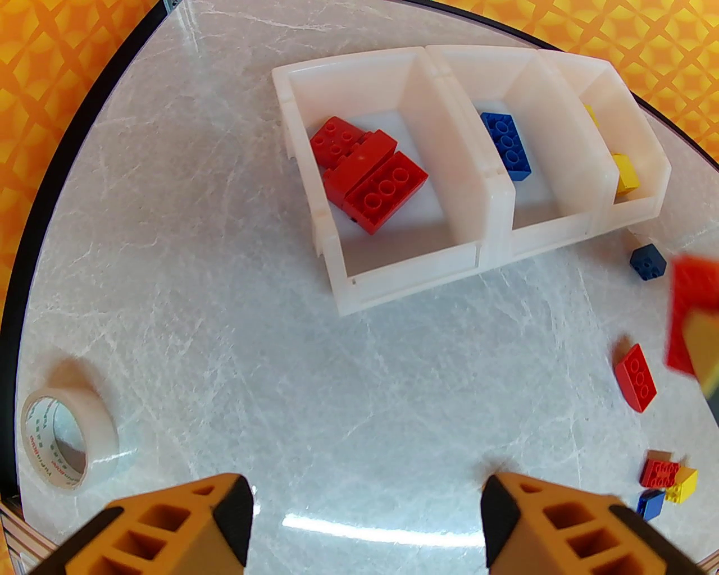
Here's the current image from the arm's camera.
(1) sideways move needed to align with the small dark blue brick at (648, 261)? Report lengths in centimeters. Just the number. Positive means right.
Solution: 31.2
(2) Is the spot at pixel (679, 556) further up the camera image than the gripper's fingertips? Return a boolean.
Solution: false
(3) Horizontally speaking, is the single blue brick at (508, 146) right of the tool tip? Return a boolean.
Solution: true
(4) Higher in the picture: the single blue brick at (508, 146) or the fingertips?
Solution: the single blue brick at (508, 146)
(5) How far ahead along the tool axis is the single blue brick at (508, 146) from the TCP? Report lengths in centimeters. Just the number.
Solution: 26.6
